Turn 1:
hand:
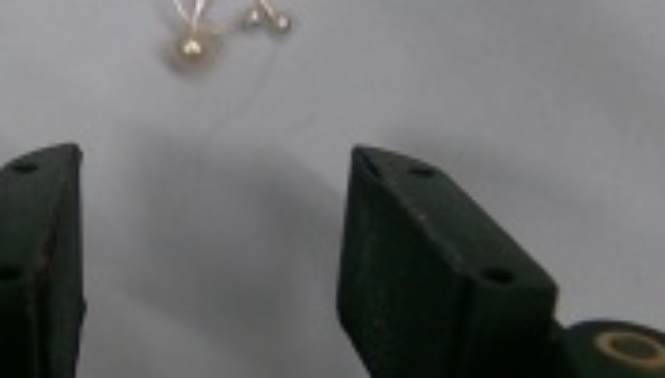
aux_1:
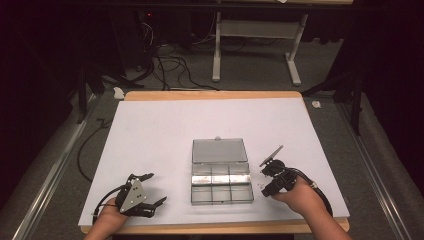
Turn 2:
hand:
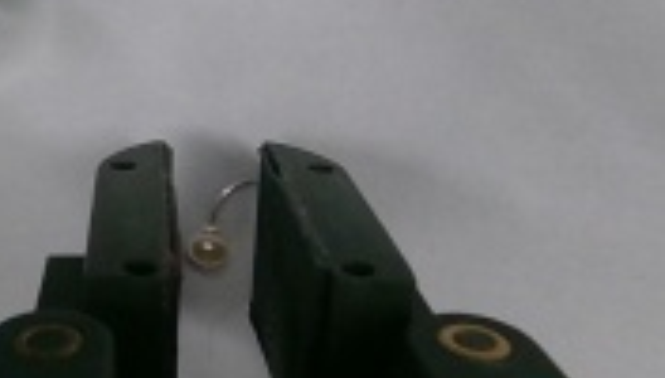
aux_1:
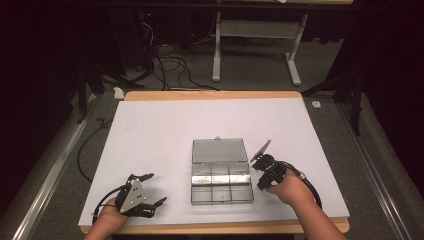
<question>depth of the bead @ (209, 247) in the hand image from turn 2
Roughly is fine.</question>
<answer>0.11 m</answer>
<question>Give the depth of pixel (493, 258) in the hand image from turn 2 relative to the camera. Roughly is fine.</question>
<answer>0.12 m</answer>
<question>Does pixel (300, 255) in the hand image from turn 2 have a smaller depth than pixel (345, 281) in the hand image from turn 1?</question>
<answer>yes</answer>
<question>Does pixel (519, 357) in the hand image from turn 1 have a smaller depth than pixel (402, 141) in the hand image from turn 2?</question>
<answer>yes</answer>
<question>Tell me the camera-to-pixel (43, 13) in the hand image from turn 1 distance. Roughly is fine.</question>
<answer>0.11 m</answer>
